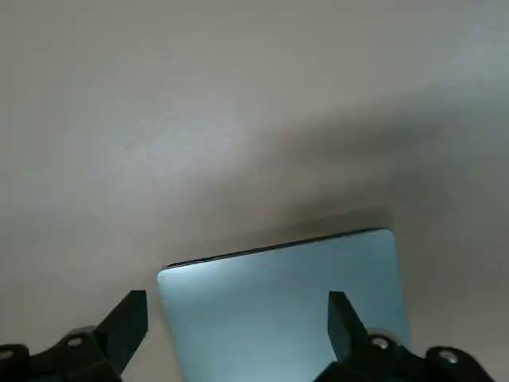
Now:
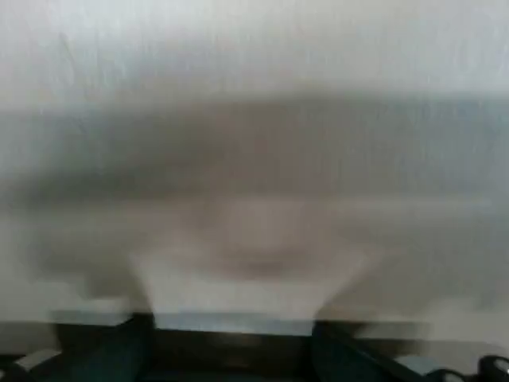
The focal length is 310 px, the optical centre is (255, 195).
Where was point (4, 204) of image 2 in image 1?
out of view
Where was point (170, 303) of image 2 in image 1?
out of view
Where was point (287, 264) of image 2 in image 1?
out of view
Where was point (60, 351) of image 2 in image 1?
on the gripper
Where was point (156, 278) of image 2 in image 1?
out of view
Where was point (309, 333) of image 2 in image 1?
out of view
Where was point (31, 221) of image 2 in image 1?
out of view
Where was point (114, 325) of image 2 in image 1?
on the gripper
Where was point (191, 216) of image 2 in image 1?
out of view
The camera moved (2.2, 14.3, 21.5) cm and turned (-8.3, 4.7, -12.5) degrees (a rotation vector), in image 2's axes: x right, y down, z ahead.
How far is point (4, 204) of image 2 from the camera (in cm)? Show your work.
Same point in image 1: out of view, so can't triangulate
Depth by eye: about 10.7 cm
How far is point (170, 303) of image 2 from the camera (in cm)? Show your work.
Same point in image 1: out of view, so can't triangulate
Depth by eye: about 11.8 cm
